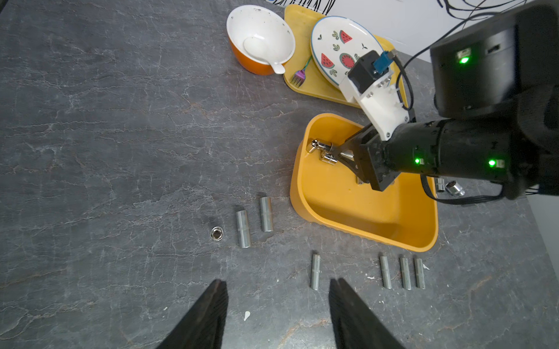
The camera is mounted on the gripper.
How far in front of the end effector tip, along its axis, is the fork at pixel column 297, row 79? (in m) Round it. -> 0.36
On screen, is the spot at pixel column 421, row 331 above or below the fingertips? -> below
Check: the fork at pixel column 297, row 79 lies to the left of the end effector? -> nope
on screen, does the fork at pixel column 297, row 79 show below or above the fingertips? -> above
